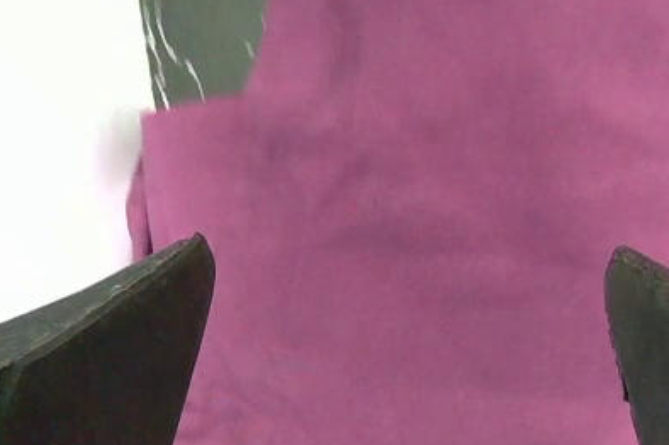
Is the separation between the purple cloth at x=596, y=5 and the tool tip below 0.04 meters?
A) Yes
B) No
B
